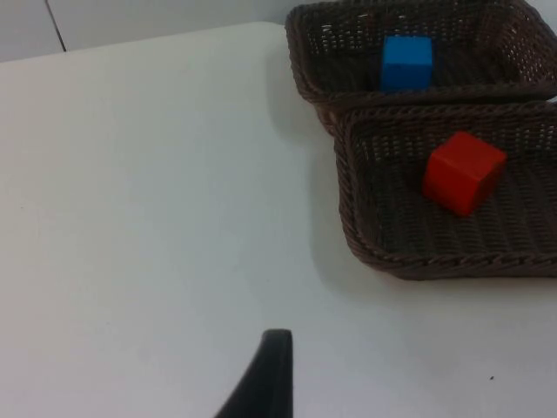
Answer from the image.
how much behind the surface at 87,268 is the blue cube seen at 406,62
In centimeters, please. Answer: 7.8
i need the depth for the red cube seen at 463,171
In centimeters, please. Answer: 46.1
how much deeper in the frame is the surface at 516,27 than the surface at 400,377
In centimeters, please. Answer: 22.2
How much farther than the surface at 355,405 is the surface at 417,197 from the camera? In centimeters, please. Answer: 11.6
